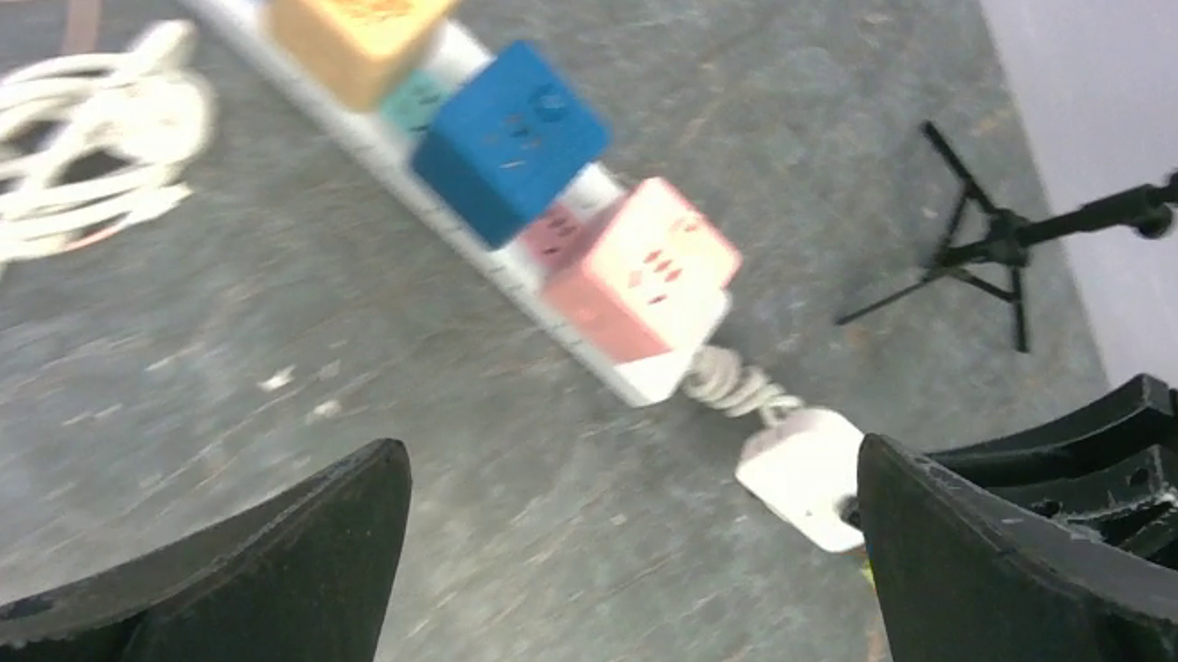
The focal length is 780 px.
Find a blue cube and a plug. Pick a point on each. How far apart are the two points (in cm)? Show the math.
Blue cube: pixel (513, 139), depth ≈ 32.2 cm
Plug: pixel (794, 473), depth ≈ 34.1 cm
Offset across the image ≈ 18.5 cm
Depth offset = 34.1 − 32.2 = 1.9 cm
Total distance = √(offset across the image² + depth offset²) = √(18.5² + 1.9²) = 18.6 cm
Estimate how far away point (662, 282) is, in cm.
34.8
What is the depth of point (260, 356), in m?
0.347
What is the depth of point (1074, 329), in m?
0.640
